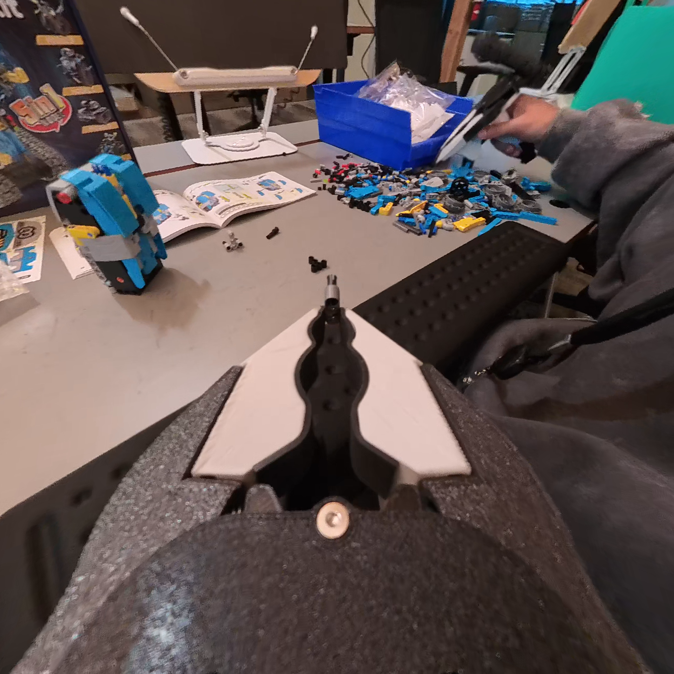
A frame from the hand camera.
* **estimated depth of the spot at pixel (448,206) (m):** 0.468
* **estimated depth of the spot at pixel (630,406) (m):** 0.177
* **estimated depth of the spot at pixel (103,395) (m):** 0.232
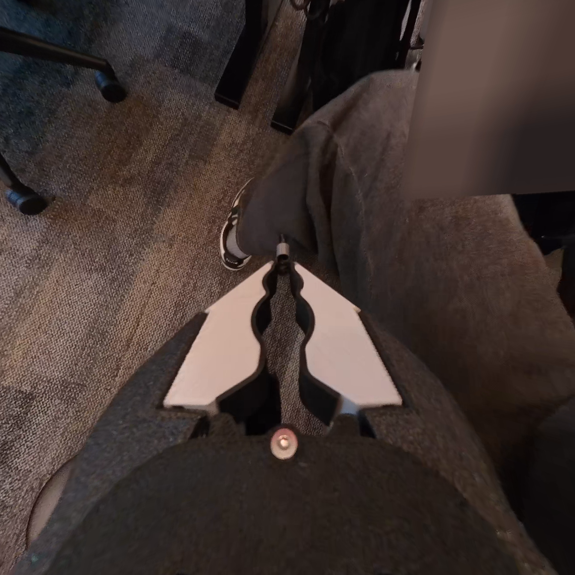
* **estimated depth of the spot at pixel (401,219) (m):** 0.164
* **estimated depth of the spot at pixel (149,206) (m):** 0.706
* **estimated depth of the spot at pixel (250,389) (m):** 0.068
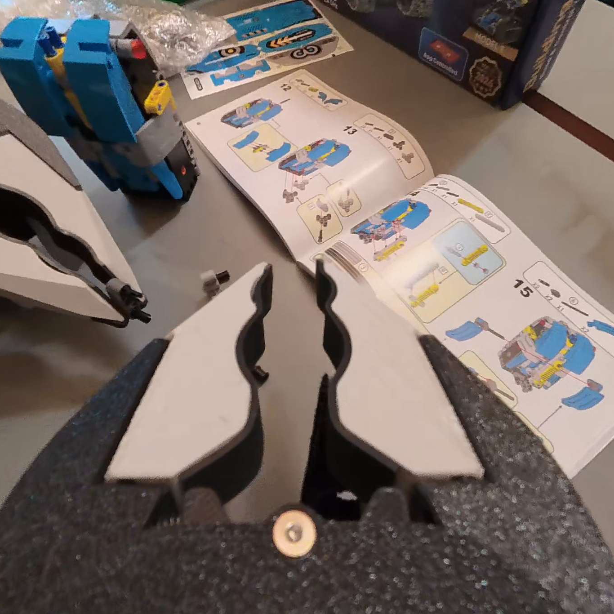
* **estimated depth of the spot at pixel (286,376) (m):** 0.212
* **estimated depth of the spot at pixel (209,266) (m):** 0.250
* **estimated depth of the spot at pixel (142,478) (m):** 0.063
